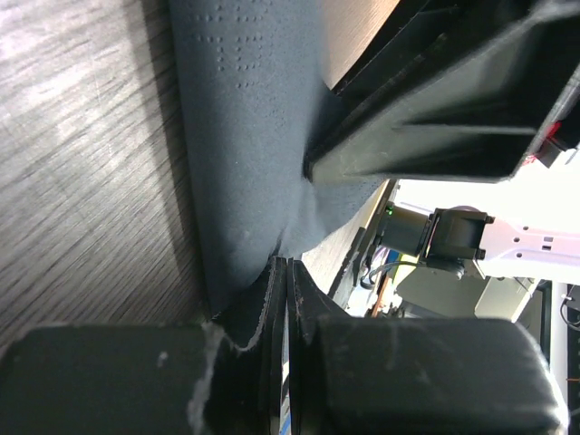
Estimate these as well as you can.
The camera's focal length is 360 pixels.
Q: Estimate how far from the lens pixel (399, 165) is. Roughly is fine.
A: It's about 14 cm away.
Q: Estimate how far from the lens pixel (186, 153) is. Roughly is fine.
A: It's about 9 cm away.
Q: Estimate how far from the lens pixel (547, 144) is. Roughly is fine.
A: It's about 13 cm away.
